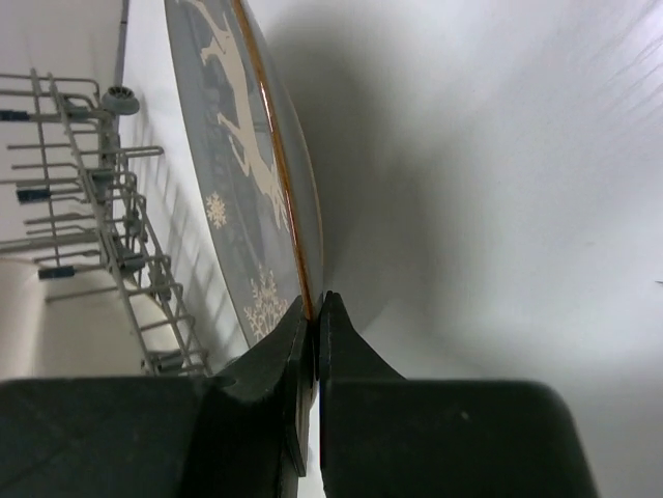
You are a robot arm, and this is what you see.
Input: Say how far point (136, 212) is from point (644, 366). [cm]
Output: 40.0 centimeters
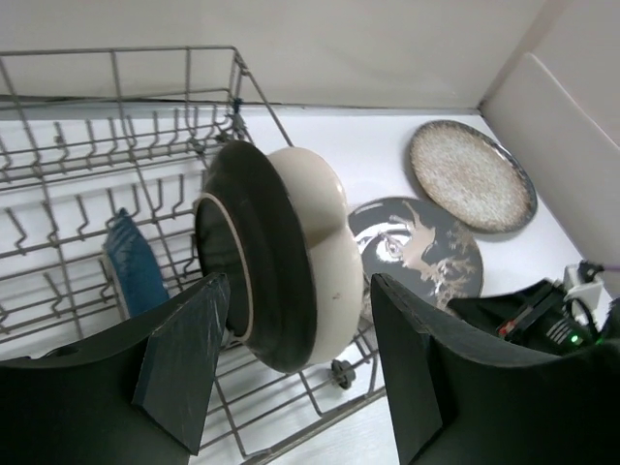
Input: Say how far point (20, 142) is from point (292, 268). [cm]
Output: 44.8 centimeters
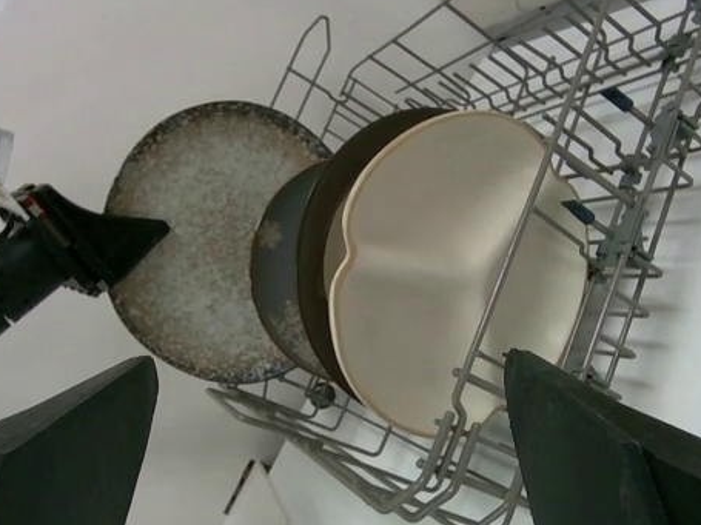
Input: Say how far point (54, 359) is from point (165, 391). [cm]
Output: 15.0 centimeters
